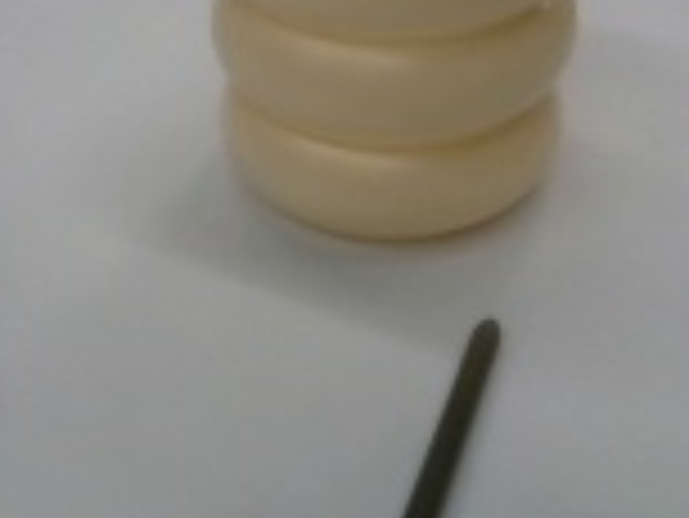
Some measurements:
[INFO] depth reading for the spot at (276, 304): 268 mm
[INFO] estimated 3D distance, the spot at (461, 227) to the cup @ (398, 6): 73 mm
[INFO] est. distance the spot at (551, 155) to the spot at (632, 416): 82 mm
[INFO] the cup @ (398, 6) or the spot at (461, 227) farther away: the spot at (461, 227)
[INFO] depth margin the spot at (227, 51) over the spot at (380, 466): 37 mm
